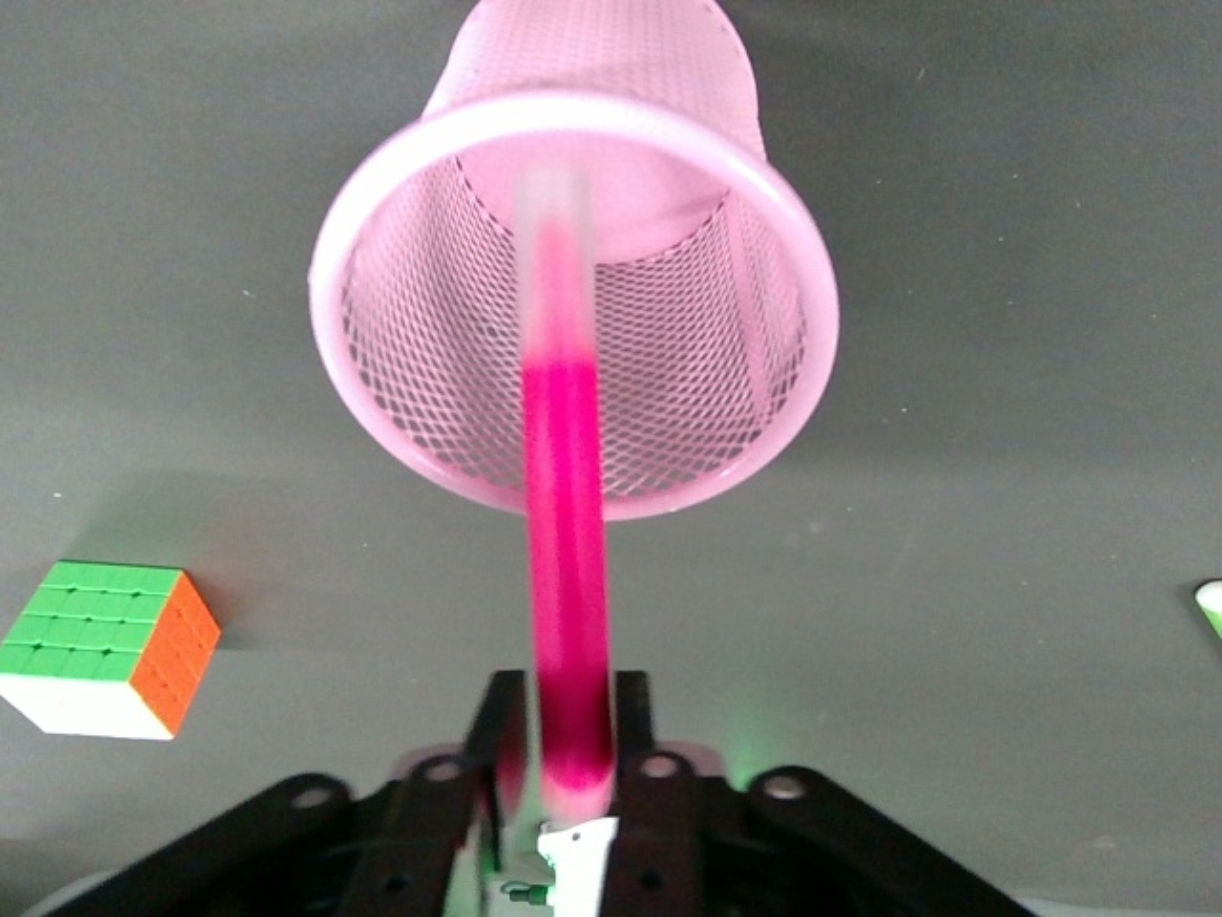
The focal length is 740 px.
I want the one farther from the camera, the colour cube located at (111, 644) or the pink marker located at (568, 535).
(a) the pink marker
(b) the colour cube
b
How long is the pink marker located at (568, 535) at its longest point?
(a) 0.04 meters
(b) 0.07 meters
(c) 0.12 meters
(d) 0.02 meters
c
Find the real distance, not the image one, between the pale pink cup located at (403, 363) and the colour cube located at (111, 644).
(a) 0.27 meters
(b) 1.99 meters
(c) 0.52 meters
(d) 1.02 meters
a
